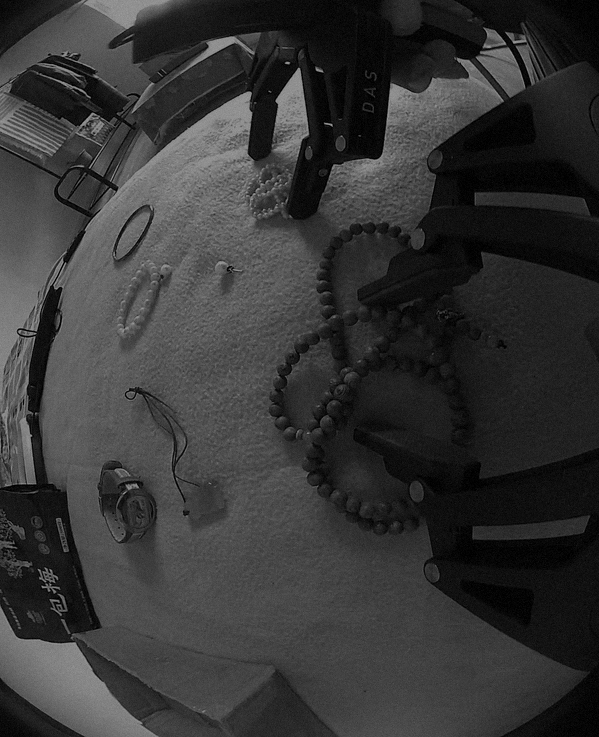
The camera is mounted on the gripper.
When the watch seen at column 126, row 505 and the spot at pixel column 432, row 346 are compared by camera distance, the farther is the watch seen at column 126, row 505.
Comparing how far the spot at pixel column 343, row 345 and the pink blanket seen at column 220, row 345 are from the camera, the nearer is the spot at pixel column 343, row 345.
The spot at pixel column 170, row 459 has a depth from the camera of 159 millimeters.
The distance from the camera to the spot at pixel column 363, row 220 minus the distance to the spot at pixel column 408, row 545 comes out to 36 millimeters.
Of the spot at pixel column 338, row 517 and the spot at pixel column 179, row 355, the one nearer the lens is the spot at pixel column 338, row 517.
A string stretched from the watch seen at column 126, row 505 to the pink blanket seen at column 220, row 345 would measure 124 millimeters.
